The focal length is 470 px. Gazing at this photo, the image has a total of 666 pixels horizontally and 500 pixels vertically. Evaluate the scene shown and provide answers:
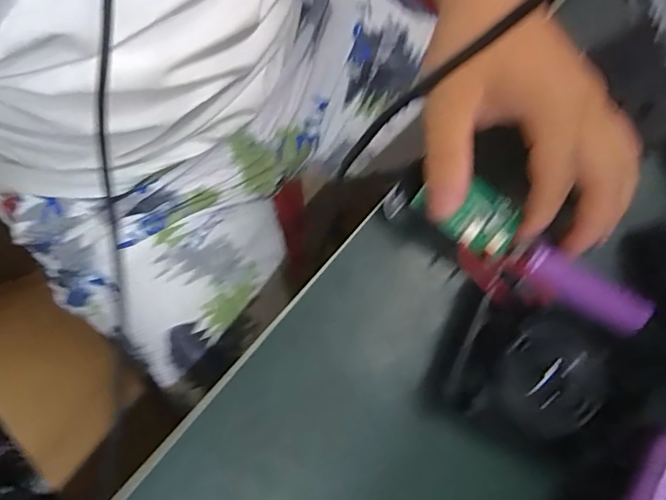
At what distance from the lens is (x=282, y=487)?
24.2cm

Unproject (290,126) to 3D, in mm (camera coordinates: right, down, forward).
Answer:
(-43, -119, 457)

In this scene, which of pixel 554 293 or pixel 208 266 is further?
pixel 208 266

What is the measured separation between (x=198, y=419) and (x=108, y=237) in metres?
0.236

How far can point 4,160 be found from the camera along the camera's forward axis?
1.254ft

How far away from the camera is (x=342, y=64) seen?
18.83 inches

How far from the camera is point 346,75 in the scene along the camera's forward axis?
1.587ft

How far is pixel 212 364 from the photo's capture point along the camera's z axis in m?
0.427

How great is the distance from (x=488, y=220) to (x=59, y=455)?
635mm

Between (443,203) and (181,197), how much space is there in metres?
0.253

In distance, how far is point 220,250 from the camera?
43.6 centimetres

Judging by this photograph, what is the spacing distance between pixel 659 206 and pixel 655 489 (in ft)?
0.517

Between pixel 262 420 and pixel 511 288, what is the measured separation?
147mm

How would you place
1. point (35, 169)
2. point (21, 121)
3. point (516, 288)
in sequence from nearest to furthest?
point (516, 288)
point (21, 121)
point (35, 169)

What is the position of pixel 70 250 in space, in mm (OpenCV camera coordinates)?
(-251, 0, 426)

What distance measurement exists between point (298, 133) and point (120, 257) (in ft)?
0.675

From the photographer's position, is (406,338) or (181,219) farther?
(181,219)

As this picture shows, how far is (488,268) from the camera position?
25.5 cm

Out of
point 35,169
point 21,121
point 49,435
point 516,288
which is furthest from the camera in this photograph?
point 49,435

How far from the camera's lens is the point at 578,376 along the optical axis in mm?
255

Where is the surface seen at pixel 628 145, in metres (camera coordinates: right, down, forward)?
(0.149, -0.053, 0.262)

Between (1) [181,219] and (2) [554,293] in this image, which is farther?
(1) [181,219]

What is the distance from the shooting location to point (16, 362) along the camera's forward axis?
618mm
